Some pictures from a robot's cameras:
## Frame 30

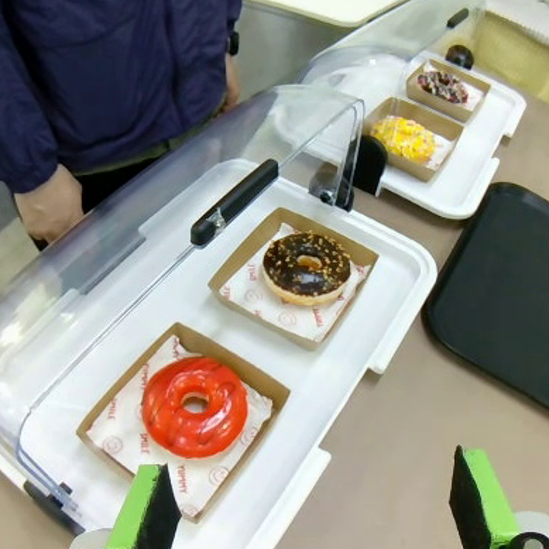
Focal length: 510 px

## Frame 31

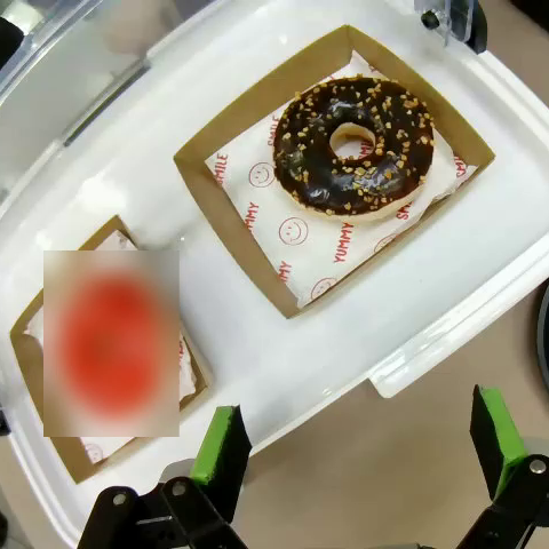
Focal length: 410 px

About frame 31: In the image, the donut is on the right.
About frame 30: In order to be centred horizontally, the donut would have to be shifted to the right.
